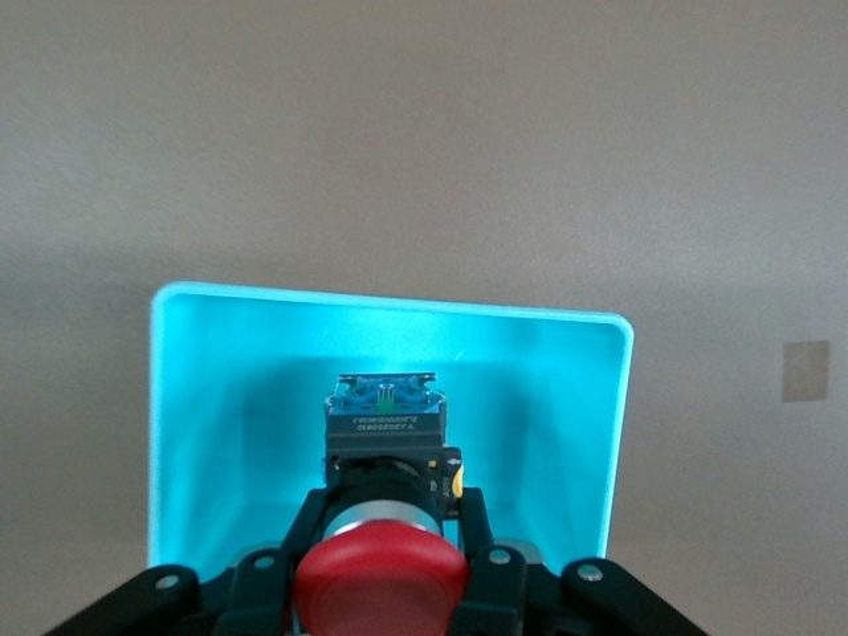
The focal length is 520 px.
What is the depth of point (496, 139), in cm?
21.7
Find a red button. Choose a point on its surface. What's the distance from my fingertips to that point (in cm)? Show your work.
Where the fingertips would meet: at (395, 517), depth ~ 16.4 cm
Red button: at (380, 583), depth ~ 10.4 cm
Forward = object depth - fingertip depth = 10.4 - 16.4 = -6.0 cm
Right of the fingertips ~ 0.1 cm
Down from the fingertips ~ -0.9 cm
Distance = sqrt(forward**2 + right**2 + down**2) = sqrt((-6.0)**2 + 0.1**2 + (-0.9)**2) = 6.1 cm
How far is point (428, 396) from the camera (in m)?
0.161
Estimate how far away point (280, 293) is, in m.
0.149
